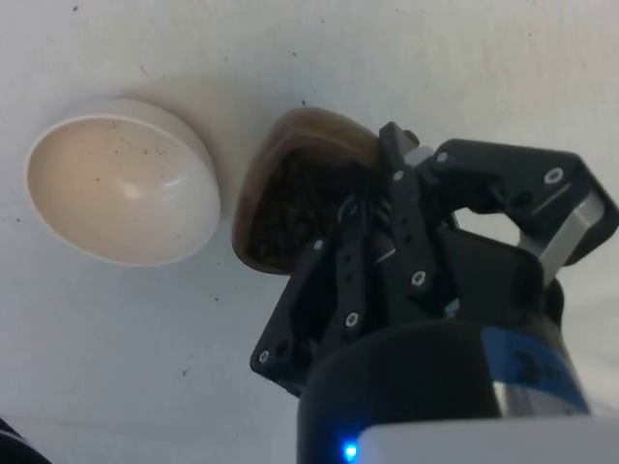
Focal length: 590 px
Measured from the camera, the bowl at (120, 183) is 42.0cm away.
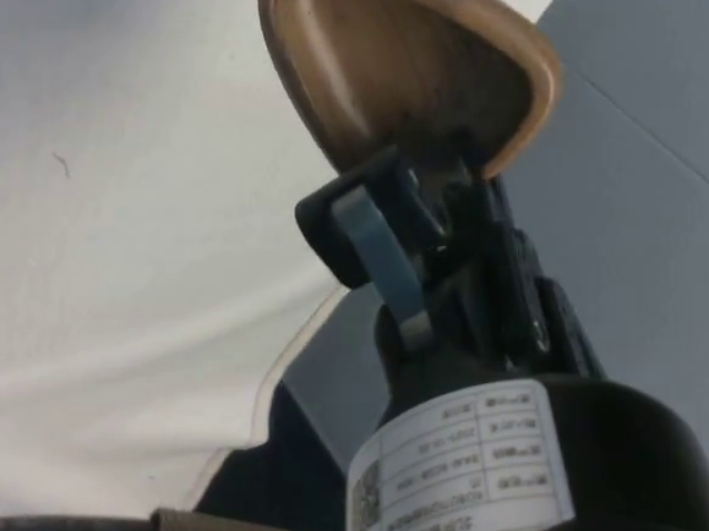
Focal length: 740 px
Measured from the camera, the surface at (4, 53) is 29.1cm away.
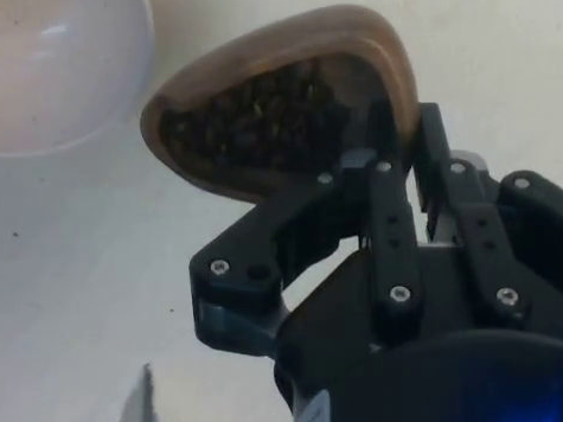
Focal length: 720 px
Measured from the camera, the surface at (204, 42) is 37.2cm away.
